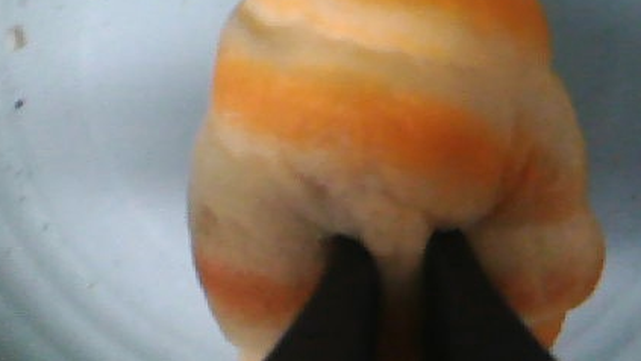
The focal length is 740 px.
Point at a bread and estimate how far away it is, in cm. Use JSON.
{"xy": [390, 108], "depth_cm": 11.9}
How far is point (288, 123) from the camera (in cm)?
12.1
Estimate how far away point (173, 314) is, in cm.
16.9
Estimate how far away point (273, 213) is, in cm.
12.3
